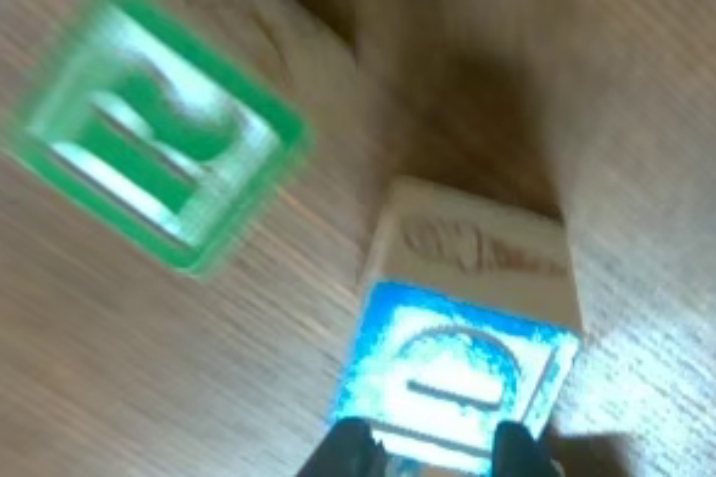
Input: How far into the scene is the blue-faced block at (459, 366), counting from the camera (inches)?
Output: 4.3 inches
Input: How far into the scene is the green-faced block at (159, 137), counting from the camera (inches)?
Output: 3.9 inches
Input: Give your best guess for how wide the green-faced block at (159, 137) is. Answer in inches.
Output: 1.2 inches
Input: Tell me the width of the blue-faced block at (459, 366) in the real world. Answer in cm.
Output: 2.9 centimeters
